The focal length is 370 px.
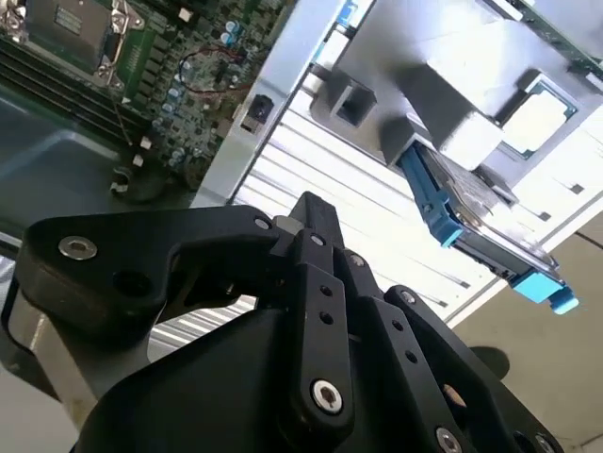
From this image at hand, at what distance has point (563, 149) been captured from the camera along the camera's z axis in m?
0.358

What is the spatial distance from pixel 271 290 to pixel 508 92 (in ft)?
1.037

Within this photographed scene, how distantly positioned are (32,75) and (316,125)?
0.815ft

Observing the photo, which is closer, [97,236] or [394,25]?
[97,236]

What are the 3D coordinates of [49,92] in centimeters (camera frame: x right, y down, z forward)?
(-22.0, -11.6, 32.3)

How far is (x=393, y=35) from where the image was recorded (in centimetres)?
30.3

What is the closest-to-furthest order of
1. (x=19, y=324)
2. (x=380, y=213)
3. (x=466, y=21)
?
(x=19, y=324) < (x=466, y=21) < (x=380, y=213)

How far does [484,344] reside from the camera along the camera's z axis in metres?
1.770

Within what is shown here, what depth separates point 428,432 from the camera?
64 mm

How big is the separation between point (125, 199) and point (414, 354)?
29.8cm

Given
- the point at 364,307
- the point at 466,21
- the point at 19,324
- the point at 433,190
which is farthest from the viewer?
the point at 466,21

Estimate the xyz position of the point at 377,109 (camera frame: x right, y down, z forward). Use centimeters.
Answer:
(7.0, -10.6, 33.8)

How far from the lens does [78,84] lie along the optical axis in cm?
31.8

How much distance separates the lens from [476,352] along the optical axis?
179.9 cm

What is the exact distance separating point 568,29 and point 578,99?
0.204ft

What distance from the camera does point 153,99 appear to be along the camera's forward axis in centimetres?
32.2

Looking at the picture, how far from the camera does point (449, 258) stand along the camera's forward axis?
0.439 meters

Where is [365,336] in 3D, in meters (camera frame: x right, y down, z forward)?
(0.016, 0.027, 0.092)

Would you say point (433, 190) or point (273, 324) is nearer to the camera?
point (273, 324)

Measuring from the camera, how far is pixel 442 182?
267 millimetres

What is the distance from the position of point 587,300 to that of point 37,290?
6.550 ft

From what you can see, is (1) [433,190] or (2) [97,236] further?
(1) [433,190]

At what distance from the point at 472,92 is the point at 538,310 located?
1.656m
